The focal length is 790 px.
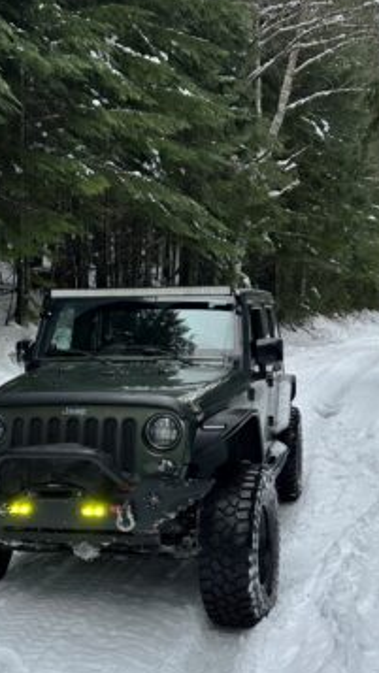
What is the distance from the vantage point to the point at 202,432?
4.10m

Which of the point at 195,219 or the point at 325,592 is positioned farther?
the point at 195,219

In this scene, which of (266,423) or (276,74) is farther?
(276,74)

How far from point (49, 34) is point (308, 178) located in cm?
1607

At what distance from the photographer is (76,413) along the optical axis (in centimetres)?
415

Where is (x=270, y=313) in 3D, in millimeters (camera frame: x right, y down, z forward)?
(684, -189, 6668)

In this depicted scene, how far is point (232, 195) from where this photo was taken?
16.4 m

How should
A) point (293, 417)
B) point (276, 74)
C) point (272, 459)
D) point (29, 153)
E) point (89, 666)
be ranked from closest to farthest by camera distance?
point (89, 666) < point (272, 459) < point (293, 417) < point (29, 153) < point (276, 74)

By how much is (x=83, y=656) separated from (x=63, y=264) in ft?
47.2

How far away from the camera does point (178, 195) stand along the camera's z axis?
12.2 m

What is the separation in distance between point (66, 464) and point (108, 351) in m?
1.51

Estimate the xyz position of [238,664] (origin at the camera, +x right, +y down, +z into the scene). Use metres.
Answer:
(0.23, 1.57, 3.77)

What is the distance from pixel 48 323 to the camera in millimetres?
5675

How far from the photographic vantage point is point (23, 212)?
9.92 meters

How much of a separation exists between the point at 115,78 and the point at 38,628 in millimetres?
8068

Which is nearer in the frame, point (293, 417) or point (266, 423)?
point (266, 423)

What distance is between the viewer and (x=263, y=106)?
2397 cm

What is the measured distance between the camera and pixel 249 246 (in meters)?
19.7

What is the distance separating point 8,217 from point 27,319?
538 cm

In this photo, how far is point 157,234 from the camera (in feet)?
59.7

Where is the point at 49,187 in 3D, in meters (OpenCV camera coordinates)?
(-1.87, -1.99, 10.55)

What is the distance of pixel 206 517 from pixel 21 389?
1.29m

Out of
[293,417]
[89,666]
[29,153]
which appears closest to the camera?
[89,666]
